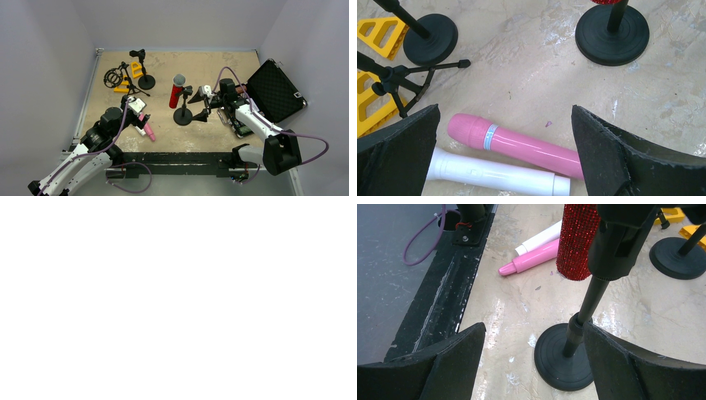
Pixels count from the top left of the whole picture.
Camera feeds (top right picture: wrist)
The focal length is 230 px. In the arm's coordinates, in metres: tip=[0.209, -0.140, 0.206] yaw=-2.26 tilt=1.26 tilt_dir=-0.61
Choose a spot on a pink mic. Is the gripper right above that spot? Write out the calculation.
Pink mic: at (523, 146)
Spot straight below the gripper: (541, 140)
Error right in the picture ≈ -0.023 m
Error up in the picture ≈ -0.008 m
Picture right, in the arm's axes = (cos(yaw), sin(yaw)) = (cos(-2.26), sin(-2.26)) = (-0.636, -0.772)
Picture up, in the arm's axes = (-sin(yaw), cos(yaw)) = (0.772, -0.636)
Move = error right × picture right + error up × picture up = -0.023 × (-0.636, -0.772) + (-0.008) × (0.772, -0.636) = (0.008, 0.023) m
New position = tip + move = (0.209, -0.140) + (0.008, 0.023) = (0.217, -0.117) m
Length of the move = √(0.008² + 0.023²) = 0.024 m
Lined up (within 0.02 m)? 0.024 ≥ 0.02, so no
